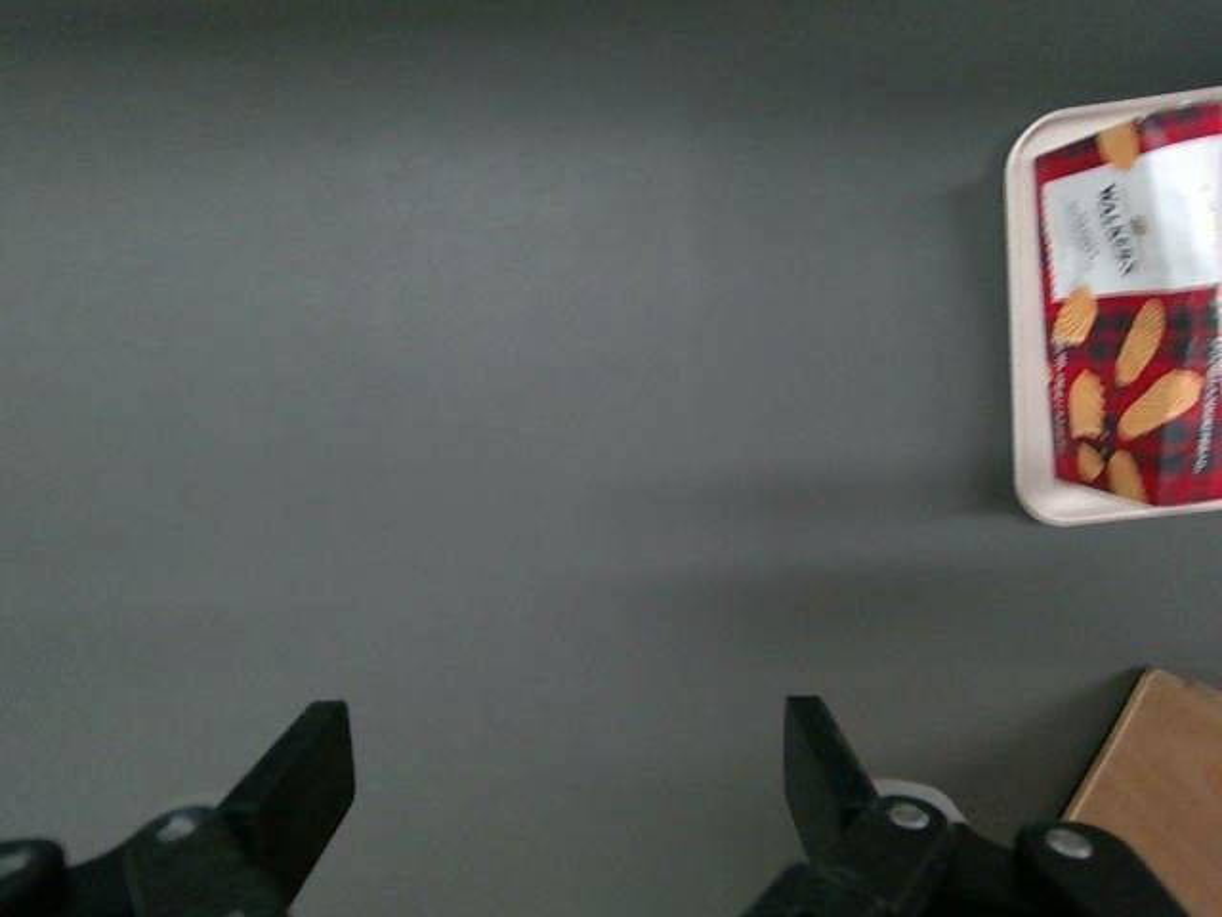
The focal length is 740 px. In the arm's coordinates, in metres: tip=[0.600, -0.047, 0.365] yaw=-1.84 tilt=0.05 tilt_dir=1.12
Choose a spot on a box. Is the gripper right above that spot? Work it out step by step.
Box: pixel (1133, 306)
Spot straight below the gripper: (622, 463)
Error right in the image ≈ 0.291 m
Error up in the image ≈ 0.098 m
Image right, in the arm's axes = (cos(yaw), sin(yaw)) = (cos(-1.84), sin(-1.84)) = (-0.266, -0.964)
Image up, in the arm's axes = (-sin(yaw), cos(yaw)) = (0.964, -0.266)
Move = error right × image right + error up × image up = 0.291 × (-0.266, -0.964) + 0.098 × (0.964, -0.266) = (0.017, -0.307) m
Goal = tip + move = (0.600, -0.047) + (0.017, -0.307) = (0.617, -0.354) m
Distance to move = √(0.017² + (-0.307)²) = 0.307 m
Lined up (within 0.02 m)? 0.307 ≥ 0.02, so no
